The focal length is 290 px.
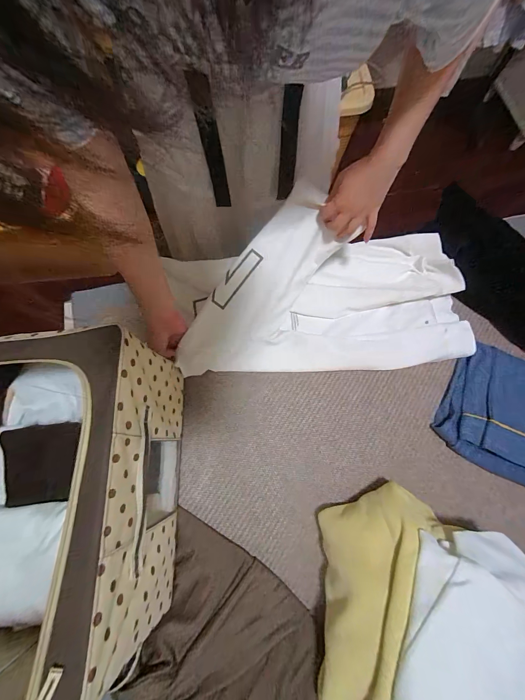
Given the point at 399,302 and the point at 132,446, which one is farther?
the point at 399,302

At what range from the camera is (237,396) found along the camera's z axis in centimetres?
57.7

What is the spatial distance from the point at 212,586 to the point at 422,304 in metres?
0.66

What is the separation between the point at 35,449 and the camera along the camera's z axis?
1.556ft

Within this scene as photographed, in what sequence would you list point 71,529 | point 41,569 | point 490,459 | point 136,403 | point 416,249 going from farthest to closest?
1. point 416,249
2. point 490,459
3. point 41,569
4. point 136,403
5. point 71,529

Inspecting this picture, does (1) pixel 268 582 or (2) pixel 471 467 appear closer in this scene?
(1) pixel 268 582

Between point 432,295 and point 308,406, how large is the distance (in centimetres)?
34.5

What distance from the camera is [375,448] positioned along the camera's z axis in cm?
55.9

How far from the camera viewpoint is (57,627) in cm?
27.1

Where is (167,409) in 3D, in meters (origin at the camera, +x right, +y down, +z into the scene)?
(-0.155, 0.097, 0.470)

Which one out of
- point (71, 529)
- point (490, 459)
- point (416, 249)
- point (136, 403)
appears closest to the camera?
point (71, 529)

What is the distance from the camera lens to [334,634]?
1.354 ft

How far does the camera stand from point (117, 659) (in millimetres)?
297

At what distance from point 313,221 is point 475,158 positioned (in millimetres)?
831

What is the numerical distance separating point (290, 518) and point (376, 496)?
0.16 m

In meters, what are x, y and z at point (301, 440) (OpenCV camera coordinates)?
(0.076, 0.176, 0.561)

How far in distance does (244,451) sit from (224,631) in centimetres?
26.7

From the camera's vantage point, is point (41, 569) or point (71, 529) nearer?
point (71, 529)

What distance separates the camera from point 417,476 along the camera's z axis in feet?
1.79

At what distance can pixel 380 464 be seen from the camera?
54.9 centimetres

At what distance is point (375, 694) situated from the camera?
354 mm

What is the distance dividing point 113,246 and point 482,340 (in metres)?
0.73

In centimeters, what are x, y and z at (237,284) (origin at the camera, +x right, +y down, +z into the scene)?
(-4.7, -12.3, 54.5)
